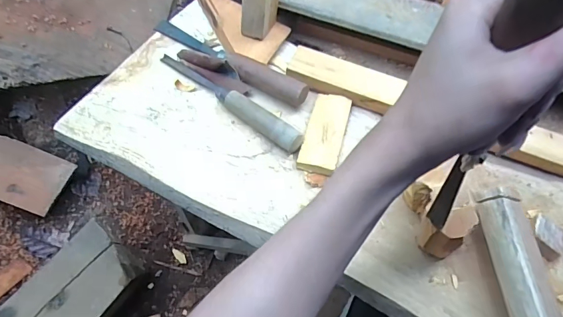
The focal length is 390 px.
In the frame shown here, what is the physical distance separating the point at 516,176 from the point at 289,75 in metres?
0.32

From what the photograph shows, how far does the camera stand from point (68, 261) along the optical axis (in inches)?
32.74

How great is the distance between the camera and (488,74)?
0.627 feet

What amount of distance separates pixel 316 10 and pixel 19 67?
2.403 feet

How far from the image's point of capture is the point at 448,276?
1.402ft

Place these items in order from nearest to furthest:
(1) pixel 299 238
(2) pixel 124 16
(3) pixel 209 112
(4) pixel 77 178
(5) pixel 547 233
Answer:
(1) pixel 299 238 → (5) pixel 547 233 → (3) pixel 209 112 → (2) pixel 124 16 → (4) pixel 77 178

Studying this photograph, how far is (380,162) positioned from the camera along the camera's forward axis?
23.7cm

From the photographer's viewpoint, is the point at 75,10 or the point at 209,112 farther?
the point at 75,10

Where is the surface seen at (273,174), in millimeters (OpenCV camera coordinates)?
(-10, 19, 483)

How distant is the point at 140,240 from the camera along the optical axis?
106.2cm

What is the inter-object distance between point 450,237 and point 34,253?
1053 millimetres

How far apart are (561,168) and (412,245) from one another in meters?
0.23

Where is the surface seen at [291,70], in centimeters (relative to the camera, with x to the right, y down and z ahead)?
(1.3, -11.8, 52.8)

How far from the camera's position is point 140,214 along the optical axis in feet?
3.58

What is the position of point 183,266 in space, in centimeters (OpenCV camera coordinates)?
(-26.0, 28.5, 103.5)

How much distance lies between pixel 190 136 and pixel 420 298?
0.33 meters

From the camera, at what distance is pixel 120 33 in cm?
96.9

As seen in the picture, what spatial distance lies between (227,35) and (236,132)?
152mm

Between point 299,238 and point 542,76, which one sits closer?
point 542,76

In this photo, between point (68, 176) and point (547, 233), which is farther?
point (68, 176)

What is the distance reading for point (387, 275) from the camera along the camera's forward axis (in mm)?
429

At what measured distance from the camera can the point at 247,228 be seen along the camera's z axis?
17.78 inches

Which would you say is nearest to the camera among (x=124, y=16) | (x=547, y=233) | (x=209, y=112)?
(x=547, y=233)
